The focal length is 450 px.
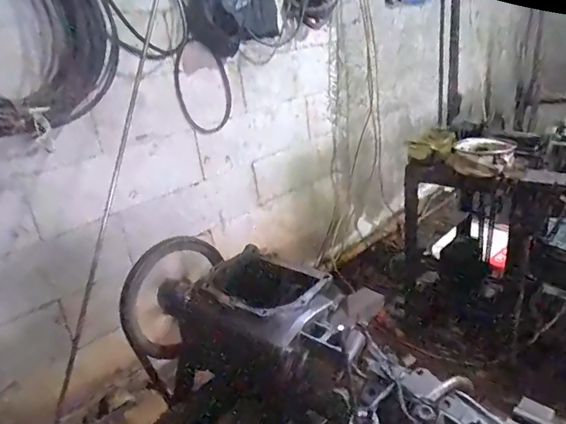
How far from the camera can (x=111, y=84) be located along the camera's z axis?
4.141 ft

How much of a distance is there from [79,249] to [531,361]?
146.2 cm

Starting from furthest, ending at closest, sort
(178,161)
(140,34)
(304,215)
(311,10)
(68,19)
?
(304,215) > (311,10) > (178,161) > (140,34) > (68,19)

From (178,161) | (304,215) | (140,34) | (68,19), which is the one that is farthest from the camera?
(304,215)

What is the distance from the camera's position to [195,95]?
61.90 inches

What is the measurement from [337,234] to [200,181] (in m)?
0.81

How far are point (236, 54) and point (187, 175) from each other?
0.47 meters

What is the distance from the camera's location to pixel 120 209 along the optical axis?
56.87 inches

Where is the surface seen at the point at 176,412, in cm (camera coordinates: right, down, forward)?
(-16.9, 31.7, 71.5)

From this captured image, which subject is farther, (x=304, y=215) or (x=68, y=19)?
(x=304, y=215)

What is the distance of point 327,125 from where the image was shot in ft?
6.85

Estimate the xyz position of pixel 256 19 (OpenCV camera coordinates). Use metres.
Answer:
(-0.098, -0.707, 1.659)

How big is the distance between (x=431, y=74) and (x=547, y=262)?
5.023 ft

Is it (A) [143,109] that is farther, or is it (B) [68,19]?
(A) [143,109]

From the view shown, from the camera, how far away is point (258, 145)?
1.83m

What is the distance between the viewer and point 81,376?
4.800ft

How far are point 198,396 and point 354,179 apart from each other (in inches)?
64.14

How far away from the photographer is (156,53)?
1.42 m

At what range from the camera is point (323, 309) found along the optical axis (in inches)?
25.88

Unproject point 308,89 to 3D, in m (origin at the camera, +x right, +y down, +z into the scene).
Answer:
(0.111, -0.528, 1.959)

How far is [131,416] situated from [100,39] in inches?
43.61

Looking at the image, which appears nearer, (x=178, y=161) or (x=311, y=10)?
(x=178, y=161)

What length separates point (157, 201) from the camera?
5.099 feet
